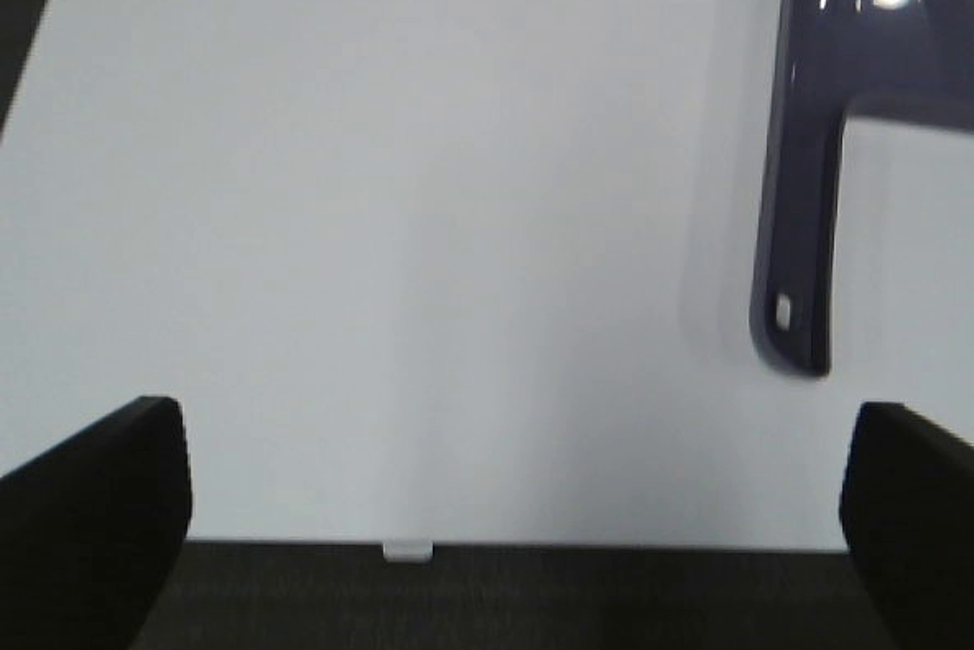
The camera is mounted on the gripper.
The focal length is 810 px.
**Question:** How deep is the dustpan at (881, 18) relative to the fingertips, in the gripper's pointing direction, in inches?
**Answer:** About 12.5 in.

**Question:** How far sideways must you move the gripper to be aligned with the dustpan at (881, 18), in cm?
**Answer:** Best guess: 18.2 cm right.

